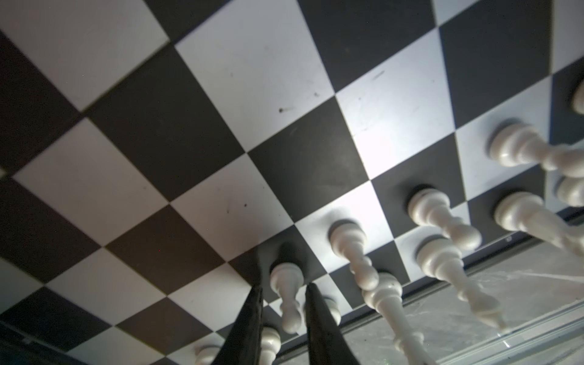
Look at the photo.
What's the camera depth reading for the spot at (511, 84)?
=> 2.9 in.
Where along the depth axis is the white pawn at (285, 278), counting from the camera?
=> 3.7 in.
Please estimate how far the spot at (104, 101) lies from the spot at (514, 39).
=> 5.2 in.
Say whether the spot at (445, 66) is located less than 2 in from the camera that shot this.
=> No.
Where along the depth axis is the spot at (307, 256), counting from the camera?
=> 3.8 in.
From where this photo was taken, how far away is the spot at (514, 39)?
=> 2.6 in.
